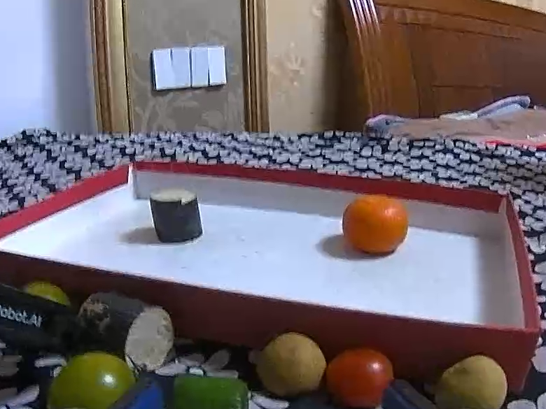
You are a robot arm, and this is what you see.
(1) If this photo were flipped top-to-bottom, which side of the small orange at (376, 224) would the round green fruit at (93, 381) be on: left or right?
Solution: Left.
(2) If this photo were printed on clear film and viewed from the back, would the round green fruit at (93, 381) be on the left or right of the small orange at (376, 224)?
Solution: Right.
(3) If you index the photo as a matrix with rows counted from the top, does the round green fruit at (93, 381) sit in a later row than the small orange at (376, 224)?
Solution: Yes.
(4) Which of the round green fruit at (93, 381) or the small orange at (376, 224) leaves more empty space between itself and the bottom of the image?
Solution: The small orange.
